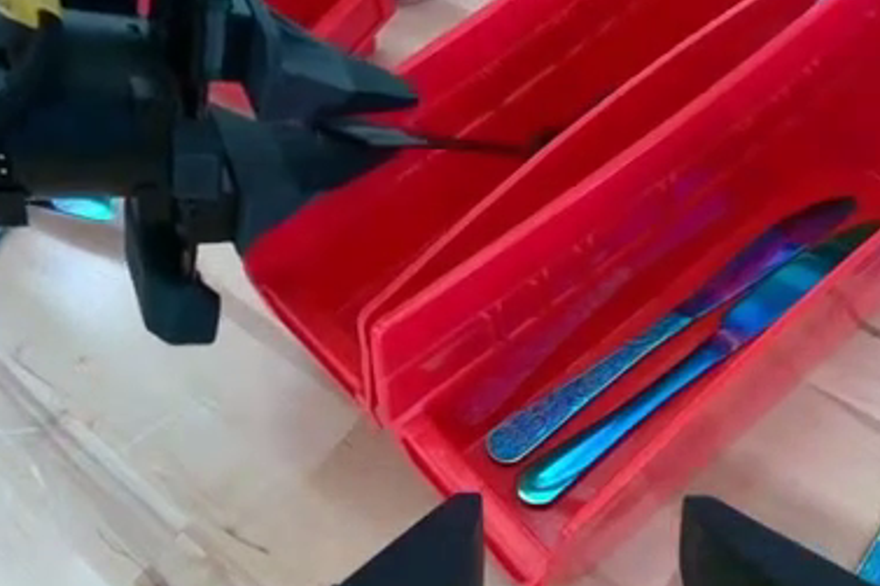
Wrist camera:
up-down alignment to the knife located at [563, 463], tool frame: 4 in down
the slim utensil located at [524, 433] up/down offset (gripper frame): 3 in down
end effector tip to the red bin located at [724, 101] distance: 10 in
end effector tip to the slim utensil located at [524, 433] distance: 9 in
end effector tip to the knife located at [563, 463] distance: 9 in
